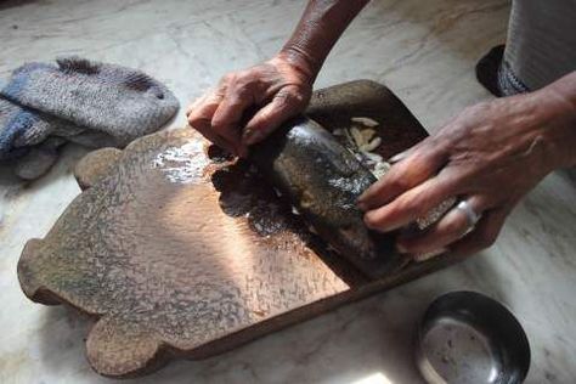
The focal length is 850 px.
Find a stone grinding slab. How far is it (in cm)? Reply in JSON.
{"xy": [201, 244], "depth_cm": 64.7}
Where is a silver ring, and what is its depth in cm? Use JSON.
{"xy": [469, 215], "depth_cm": 57.7}
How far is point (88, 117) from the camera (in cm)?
75.6
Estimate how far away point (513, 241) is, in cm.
70.4
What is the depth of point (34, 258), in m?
0.64
